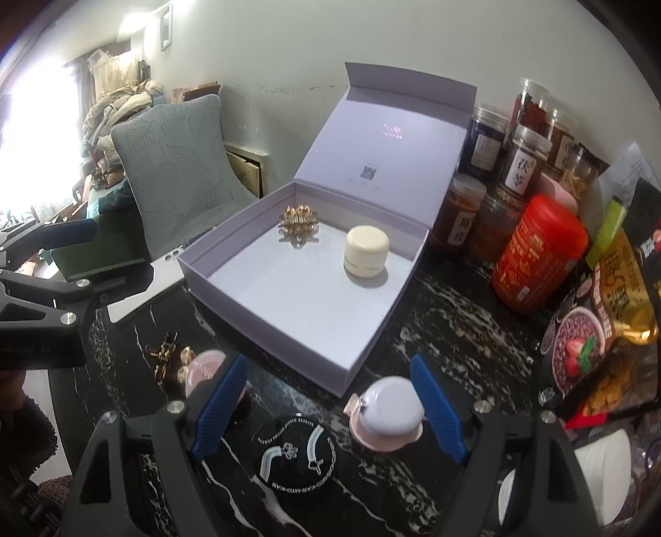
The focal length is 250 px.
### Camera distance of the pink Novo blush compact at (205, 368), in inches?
7.8 inches

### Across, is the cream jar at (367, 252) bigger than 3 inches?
no

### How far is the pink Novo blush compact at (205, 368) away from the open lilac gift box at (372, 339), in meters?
0.150 meters

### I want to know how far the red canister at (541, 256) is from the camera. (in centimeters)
22.9 centimeters

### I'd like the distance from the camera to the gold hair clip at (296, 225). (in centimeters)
34.8 centimeters

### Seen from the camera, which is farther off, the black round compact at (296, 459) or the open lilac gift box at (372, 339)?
the open lilac gift box

